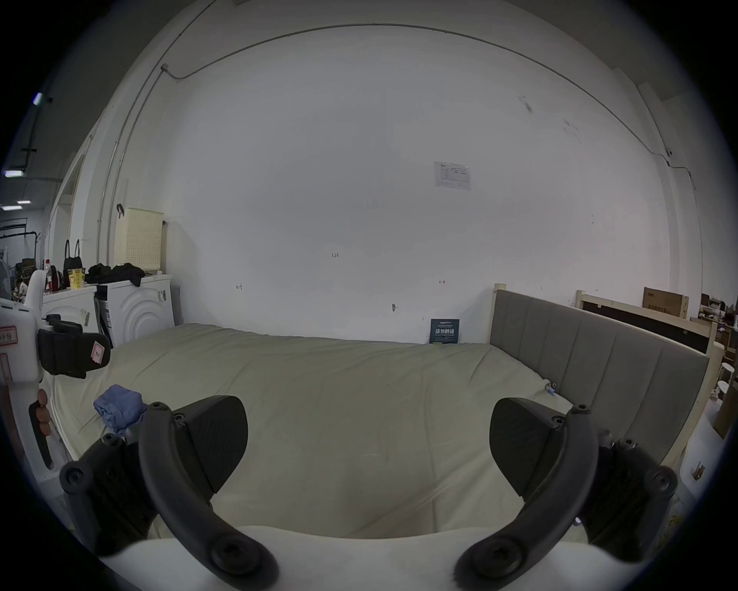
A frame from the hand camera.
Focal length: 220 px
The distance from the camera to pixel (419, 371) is 82.2 centimetres.
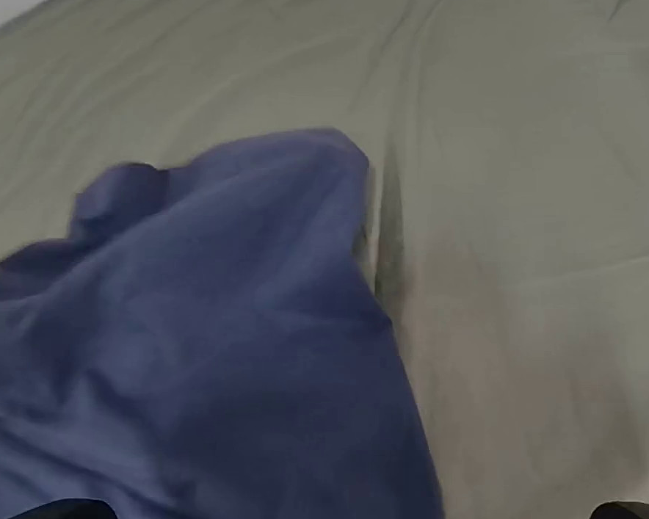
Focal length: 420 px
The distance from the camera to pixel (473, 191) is 17.8 centimetres.
